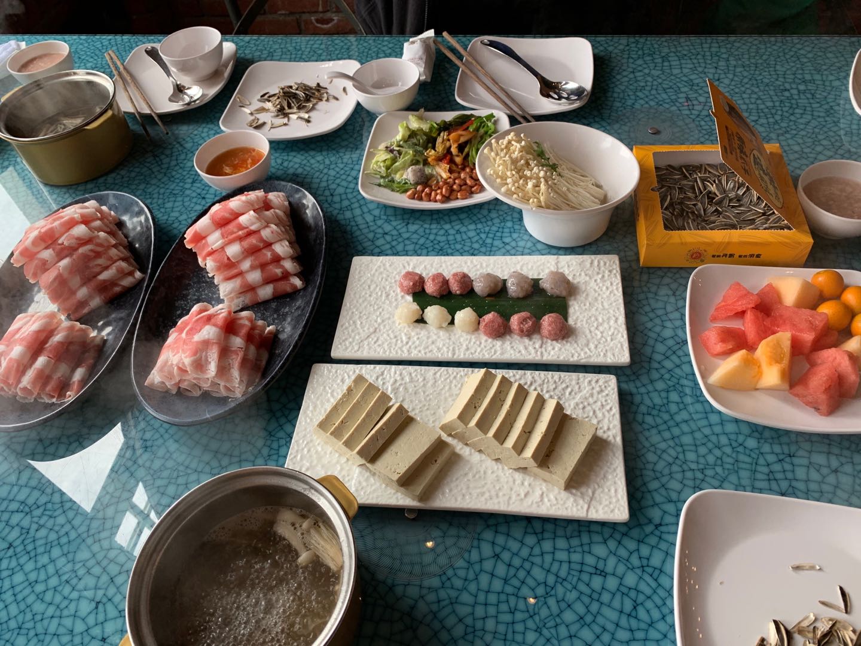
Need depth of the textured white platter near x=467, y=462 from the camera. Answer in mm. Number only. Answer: 709
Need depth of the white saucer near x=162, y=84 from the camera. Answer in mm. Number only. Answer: 1153
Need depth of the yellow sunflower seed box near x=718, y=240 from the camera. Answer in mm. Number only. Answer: 803
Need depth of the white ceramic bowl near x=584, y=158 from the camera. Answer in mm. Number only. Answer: 903
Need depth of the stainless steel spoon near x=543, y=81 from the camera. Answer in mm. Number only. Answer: 1045
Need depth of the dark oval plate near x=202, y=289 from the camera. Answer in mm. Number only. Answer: 876
